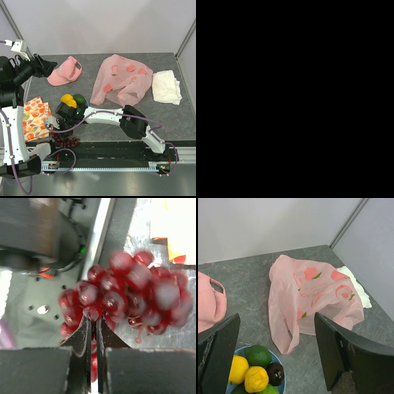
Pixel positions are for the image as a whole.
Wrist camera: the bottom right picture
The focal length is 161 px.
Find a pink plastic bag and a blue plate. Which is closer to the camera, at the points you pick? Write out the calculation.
Pink plastic bag: at (308, 296), depth ≈ 63.0 cm
Blue plate: at (282, 388), depth ≈ 48.0 cm
Compare the depths: 48.0 < 63.0
Answer: blue plate
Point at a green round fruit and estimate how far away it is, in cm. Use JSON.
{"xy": [258, 355], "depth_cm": 47.0}
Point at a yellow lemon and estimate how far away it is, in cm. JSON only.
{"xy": [238, 370], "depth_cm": 42.3}
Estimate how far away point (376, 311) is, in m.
0.829
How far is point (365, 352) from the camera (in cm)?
6.2
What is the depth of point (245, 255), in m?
0.763
